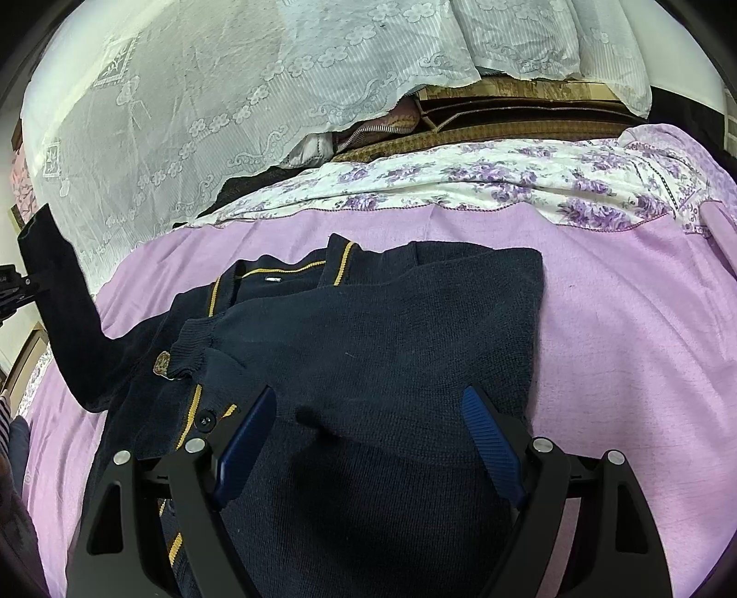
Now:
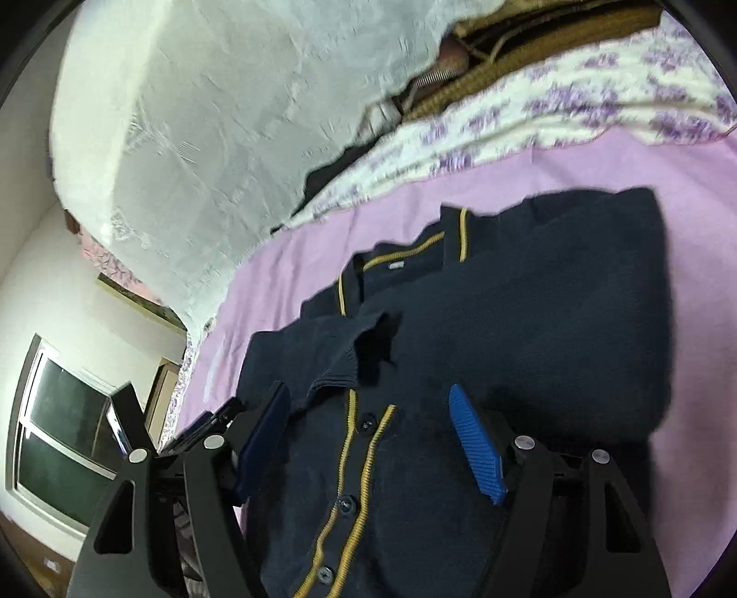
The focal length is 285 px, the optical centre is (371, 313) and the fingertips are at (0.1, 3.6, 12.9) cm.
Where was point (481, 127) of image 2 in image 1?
[397, 178]
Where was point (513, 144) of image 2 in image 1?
[419, 199]
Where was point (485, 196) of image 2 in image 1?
[376, 235]
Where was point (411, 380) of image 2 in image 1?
[258, 383]
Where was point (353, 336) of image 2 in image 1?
[211, 335]
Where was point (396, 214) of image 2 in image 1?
[290, 235]
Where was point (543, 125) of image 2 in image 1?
[455, 189]
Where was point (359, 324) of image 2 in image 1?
[219, 324]
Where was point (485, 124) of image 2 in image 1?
[402, 176]
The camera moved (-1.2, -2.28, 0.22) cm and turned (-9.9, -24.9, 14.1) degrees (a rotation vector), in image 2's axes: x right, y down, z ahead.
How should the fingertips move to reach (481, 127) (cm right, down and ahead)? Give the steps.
Same point in image 1: (397, 178)
Lens distortion: too large to triangulate
Depth ≈ 22.2 cm
Right of the camera ≈ 10.9 cm
Down from the camera ≈ -18.4 cm
From the fingertips = (right, down, depth) - fingertips = (10.9, -18.4, 22.2) - (0.1, 3.6, 12.9) = (10.8, -22.0, 9.3) cm
Would the fingertips close on that exact spot? no
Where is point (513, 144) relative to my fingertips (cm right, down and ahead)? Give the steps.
Same point in image 1: (419, 199)
Lens distortion: too large to triangulate
Depth ≈ 19.6 cm
Right of the camera ≈ 12.6 cm
Down from the camera ≈ -15.0 cm
From the fingertips = (right, down, depth) - fingertips = (12.6, -15.0, 19.6) - (0.1, 3.6, 12.9) = (12.5, -18.6, 6.7) cm
Would the fingertips close on that exact spot? no
